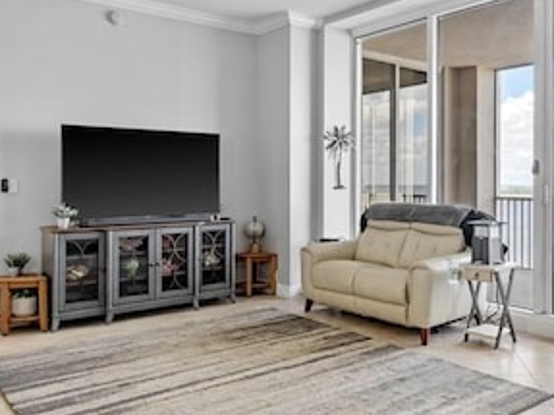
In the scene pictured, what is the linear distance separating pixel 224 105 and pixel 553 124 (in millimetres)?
3322

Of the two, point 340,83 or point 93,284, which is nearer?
point 93,284

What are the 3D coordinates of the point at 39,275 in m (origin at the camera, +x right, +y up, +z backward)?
(-1.83, -0.53, -4.90)

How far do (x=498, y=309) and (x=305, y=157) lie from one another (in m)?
2.48

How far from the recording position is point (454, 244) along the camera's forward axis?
4.21 meters

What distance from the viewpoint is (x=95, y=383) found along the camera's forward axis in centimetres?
341

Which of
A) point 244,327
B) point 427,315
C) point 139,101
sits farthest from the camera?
point 139,101

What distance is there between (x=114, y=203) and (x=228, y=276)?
1.20 metres

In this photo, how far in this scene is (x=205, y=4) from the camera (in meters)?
5.45

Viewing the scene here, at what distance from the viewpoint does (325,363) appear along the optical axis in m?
3.52

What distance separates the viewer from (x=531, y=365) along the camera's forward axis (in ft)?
10.9

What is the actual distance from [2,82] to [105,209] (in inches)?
50.0

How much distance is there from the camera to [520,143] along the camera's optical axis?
14.0 ft

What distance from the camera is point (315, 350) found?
381 centimetres

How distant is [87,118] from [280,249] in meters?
2.15

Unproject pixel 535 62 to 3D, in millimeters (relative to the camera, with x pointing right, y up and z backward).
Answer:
(1981, 1109, -3978)

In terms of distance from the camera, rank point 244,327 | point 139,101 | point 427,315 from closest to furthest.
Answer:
1. point 427,315
2. point 244,327
3. point 139,101

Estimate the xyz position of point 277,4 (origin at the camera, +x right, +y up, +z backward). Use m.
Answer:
(0.03, 1.93, -5.33)

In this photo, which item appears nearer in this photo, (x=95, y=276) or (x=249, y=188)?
(x=95, y=276)

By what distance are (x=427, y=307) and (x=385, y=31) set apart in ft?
9.93

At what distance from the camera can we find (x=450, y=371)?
10.7 ft

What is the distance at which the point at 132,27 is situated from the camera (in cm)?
541

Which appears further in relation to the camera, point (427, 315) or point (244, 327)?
point (244, 327)
